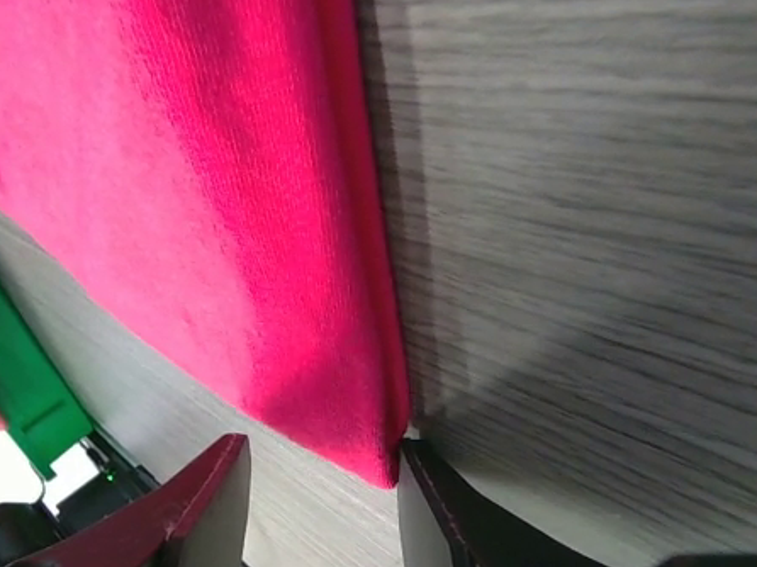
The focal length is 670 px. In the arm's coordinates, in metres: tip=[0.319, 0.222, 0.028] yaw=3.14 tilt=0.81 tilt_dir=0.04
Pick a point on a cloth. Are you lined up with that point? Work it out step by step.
Cloth: pixel (158, 112)
Spot straight below the gripper: (325, 443)
Error right in the picture ~ -0.036 m
Error up in the picture ~ 0.067 m
Picture right, in the arm's axes = (cos(yaw), sin(yaw)) = (cos(3.14), sin(3.14)) = (-1.000, 0.002)
Picture up, in the arm's axes = (-sin(yaw), cos(yaw)) = (-0.002, -1.000)
Move = error right * picture right + error up * picture up = -0.036 * (-1.000, 0.002) + 0.067 * (-0.002, -1.000) = (0.036, -0.067) m
Goal = tip + move = (0.319, 0.222) + (0.036, -0.067) = (0.355, 0.155) m
Length of the move = sqrt(0.036**2 + (-0.067)**2) = 0.076 m
Lined up (within 0.02 m)? 0.076 >= 0.02, so no
